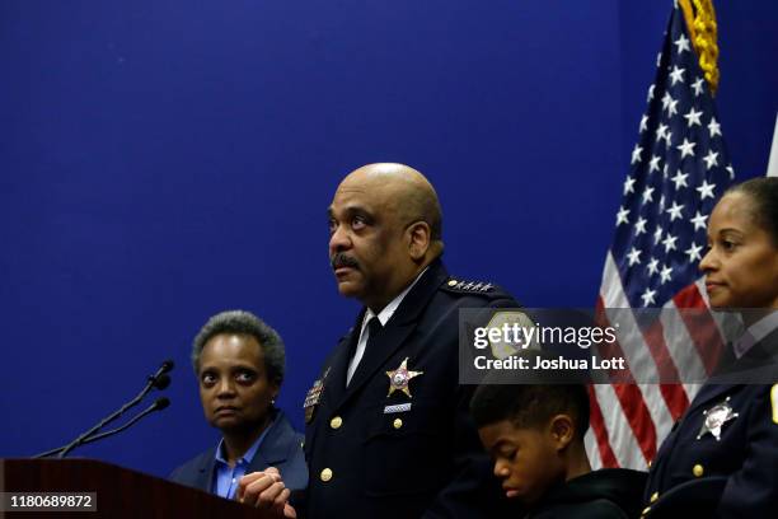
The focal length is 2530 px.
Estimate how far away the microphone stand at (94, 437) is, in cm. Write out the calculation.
Edges: (42, 458), (170, 399)
Actual size across the view ≈ 33.0 cm
Apparent size = √((170 - 42)² + (458 - 399)²) = 141 px
Depth = focal length × actual size / apparent size = 2530 × 33.0 / 141 = 592.1 cm
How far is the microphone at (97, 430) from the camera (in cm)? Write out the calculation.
Edges: (38, 458), (172, 359)
Actual size across the view ≈ 38.0 cm
Apparent size = √((172 - 38)² + (458 - 359)²) = 167 px
Depth = focal length × actual size / apparent size = 2530 × 38.0 / 167 = 575.7 cm
